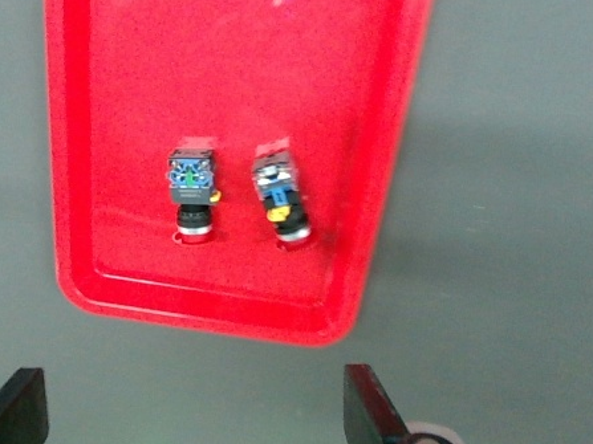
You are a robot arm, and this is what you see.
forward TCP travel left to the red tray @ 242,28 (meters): 0.237
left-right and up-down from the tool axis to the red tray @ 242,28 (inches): right 0.8 and up 6.9
